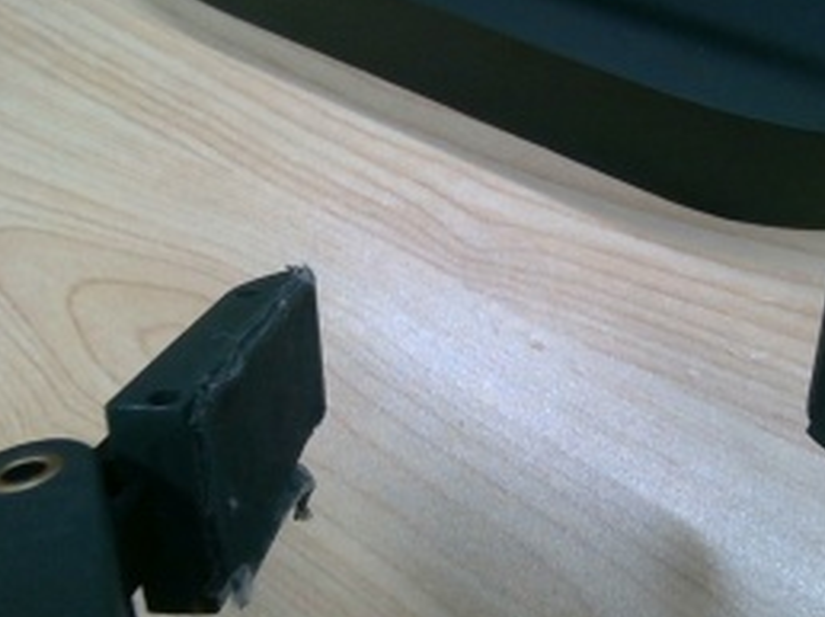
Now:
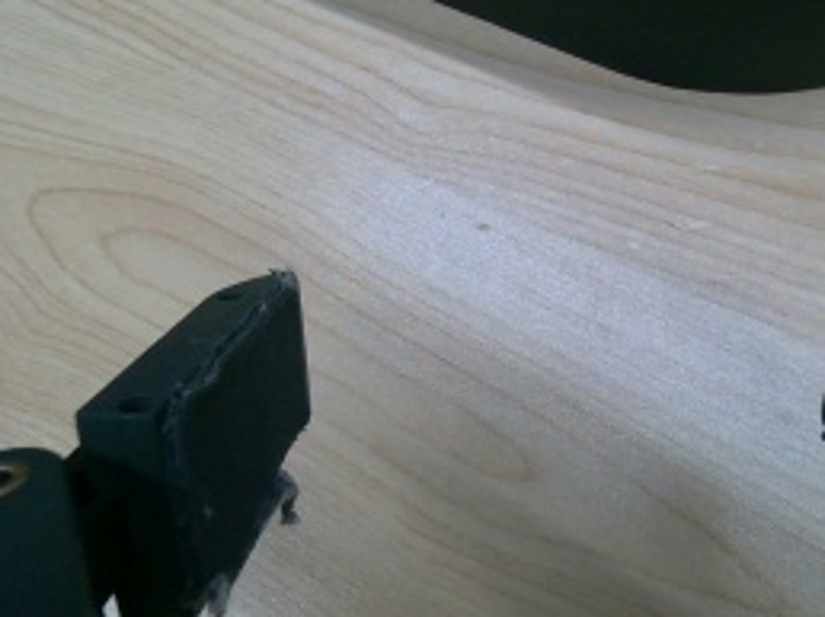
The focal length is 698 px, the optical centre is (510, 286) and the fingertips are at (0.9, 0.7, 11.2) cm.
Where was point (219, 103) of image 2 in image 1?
[274, 207]
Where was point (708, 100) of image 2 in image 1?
[762, 233]
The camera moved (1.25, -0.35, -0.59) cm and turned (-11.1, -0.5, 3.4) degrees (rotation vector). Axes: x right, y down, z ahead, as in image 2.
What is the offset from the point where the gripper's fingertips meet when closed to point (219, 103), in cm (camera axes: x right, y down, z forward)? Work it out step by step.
Same point in image 1: (274, 207)
Lens distortion: small
Without the rotation = (274, 207) rotated by (11.1, 0.5, -3.4) degrees = (263, 81)
Parallax in x = 263 - 219 = 44 px
Pixels from centre = 263 - 510 = -247 px
Depth = (focal length * move right - pixels from centre * move ahead) / parallax = (698 * 1.25 - (-247) * (-0.59)) / 44 = (872.5 - 145.73) / 44 = 726.77 / 44 = 16.5 cm
Right of the camera = (x - centre x) * depth / focal length = (219 - 510) * 16.5 / 698 = -6.9 cm
Down from the camera = (y - centre y) * depth / focal length = (103 - 286) * 16.5 / 698 = -4.3 cm
From the fingertips = (right, down, depth) - fingertips = (-6.9, -4.3, 16.5) - (0.9, 0.7, 11.2) = (-7.8, -5.0, 5.3) cm
Between the fingers? no
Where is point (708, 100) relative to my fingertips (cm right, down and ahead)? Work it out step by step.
Same point in image 1: (762, 233)
Lens distortion: small
Without the rotation = (762, 233) rotated by (11.1, 0.5, -3.4) degrees = (770, 77)
Parallax in x = 770 - 708 = 62 px
Pixels from centre = 770 - 510 = 260 px
Depth = (focal length * move right - pixels from centre * move ahead) / parallax = (698 * 1.25 - 260 * (-0.59)) / 62 = (872.5 - (-153.4)) / 62 = 1025.9 / 62 = 16.5 cm
Right of the camera = (x - centre x) * depth / focal length = (708 - 510) * 16.5 / 698 = 4.7 cm
Down from the camera = (y - centre y) * depth / focal length = (100 - 286) * 16.5 / 698 = -4.4 cm
From the fingertips = (right, down, depth) - fingertips = (4.7, -4.4, 16.5) - (0.9, 0.7, 11.2) = (3.8, -5.1, 5.3) cm
Between the fingers? no
